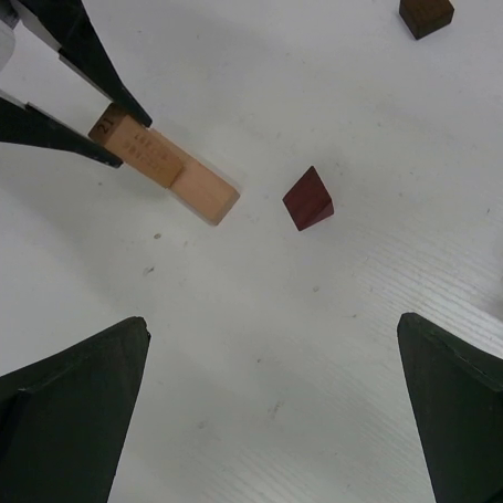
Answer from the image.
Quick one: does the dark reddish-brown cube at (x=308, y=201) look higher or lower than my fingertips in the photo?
higher
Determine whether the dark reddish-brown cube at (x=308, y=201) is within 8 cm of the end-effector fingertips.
no
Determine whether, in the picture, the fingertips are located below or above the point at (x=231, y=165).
below
